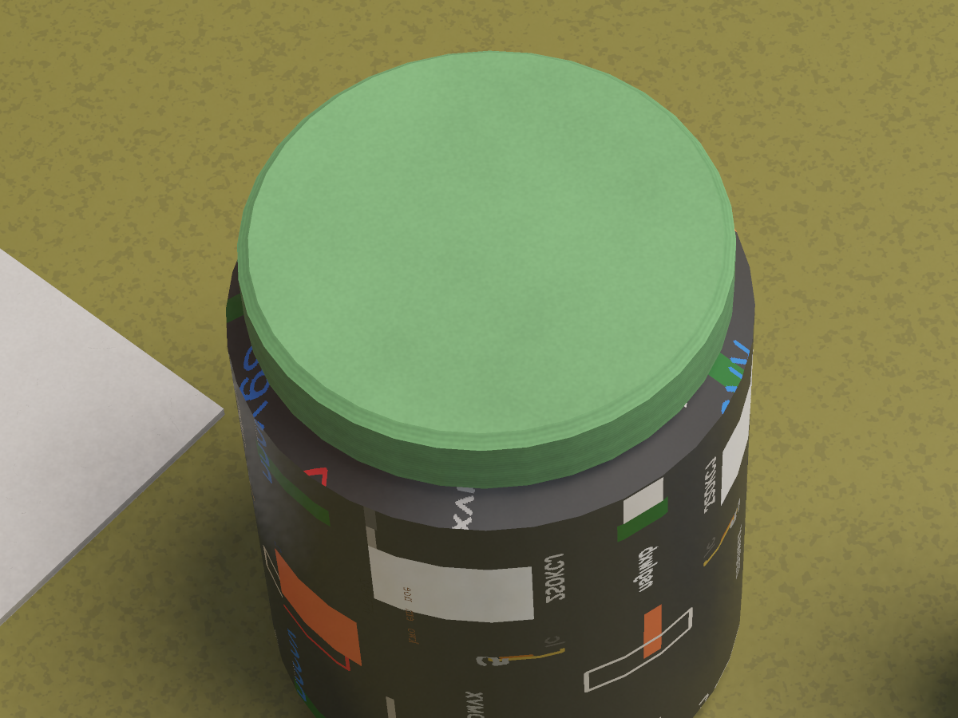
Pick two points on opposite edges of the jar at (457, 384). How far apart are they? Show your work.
Real span ~ 8.7 cm
Edges: (234, 384), (750, 384)
Span in the image = 750 - 234 = 516 px
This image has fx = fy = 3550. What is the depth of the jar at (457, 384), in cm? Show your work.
Depth = focal length * real span / span in the image = 3550 * 8.7 / 516 = 59.9 cm
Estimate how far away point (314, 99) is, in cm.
75.4
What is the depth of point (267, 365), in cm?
57.8
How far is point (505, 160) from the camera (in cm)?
59.2
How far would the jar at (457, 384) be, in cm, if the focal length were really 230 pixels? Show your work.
Depth = focal length * real span / span in the image = 230 * 8.7 / 516 = 3.9 cm
